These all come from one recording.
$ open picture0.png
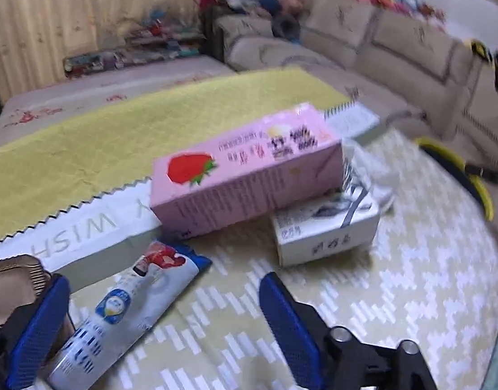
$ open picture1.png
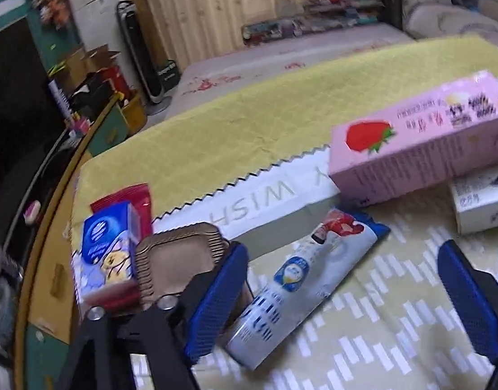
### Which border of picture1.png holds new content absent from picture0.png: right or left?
Left.

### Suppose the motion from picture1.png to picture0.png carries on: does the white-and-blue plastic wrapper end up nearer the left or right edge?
Left.

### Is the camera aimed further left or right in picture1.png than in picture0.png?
Left.

